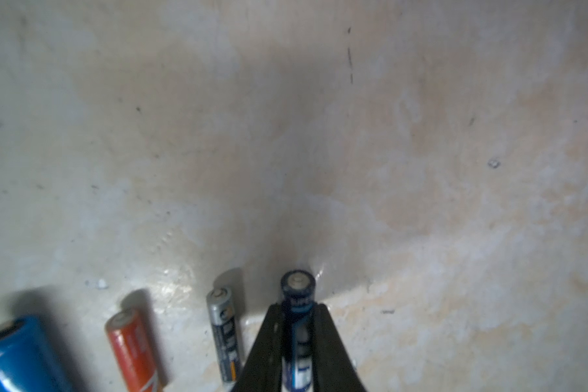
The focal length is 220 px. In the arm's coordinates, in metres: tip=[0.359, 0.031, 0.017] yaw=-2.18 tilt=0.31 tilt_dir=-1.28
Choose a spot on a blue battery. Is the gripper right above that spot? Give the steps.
Blue battery: pixel (34, 376)
Spot straight below the gripper: (288, 318)
Offset right in the image ~ -0.087 m
Offset up in the image ~ -0.002 m
Image right, in the arm's axes = (cos(yaw), sin(yaw)) = (cos(-2.18), sin(-2.18)) = (-0.572, -0.820)
Image up, in the arm's axes = (-sin(yaw), cos(yaw)) = (0.820, -0.572)
Move = offset right * image right + offset up * image up = -0.087 * (-0.572, -0.820) + (-0.002) * (0.820, -0.572) = (0.048, 0.072) m
Target = tip + move = (0.359, 0.031) + (0.048, 0.072) = (0.407, 0.103) m
Length of the move = sqrt(0.048**2 + 0.072**2) = 0.087 m
Lined up (within 0.02 m)? 0.087 >= 0.02, so no
